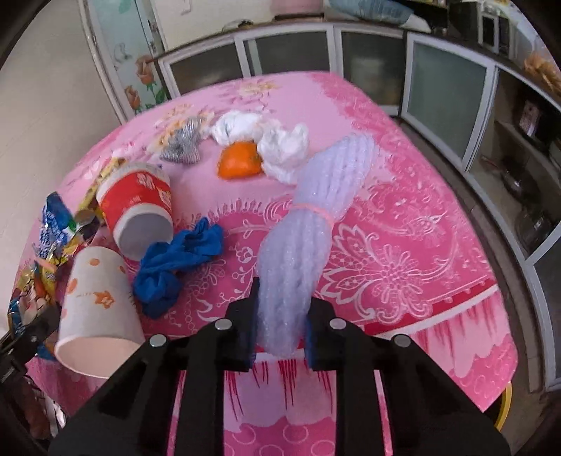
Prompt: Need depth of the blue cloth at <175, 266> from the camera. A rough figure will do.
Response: 0.13 m

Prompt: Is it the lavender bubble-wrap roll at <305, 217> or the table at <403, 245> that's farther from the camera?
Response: the table

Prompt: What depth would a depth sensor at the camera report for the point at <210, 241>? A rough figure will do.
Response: 0.16 m

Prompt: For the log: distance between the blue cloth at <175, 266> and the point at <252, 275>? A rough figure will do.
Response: 0.05 m

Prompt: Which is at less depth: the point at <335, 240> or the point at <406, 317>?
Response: the point at <406, 317>

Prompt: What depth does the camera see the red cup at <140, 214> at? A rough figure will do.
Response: 0.14 m

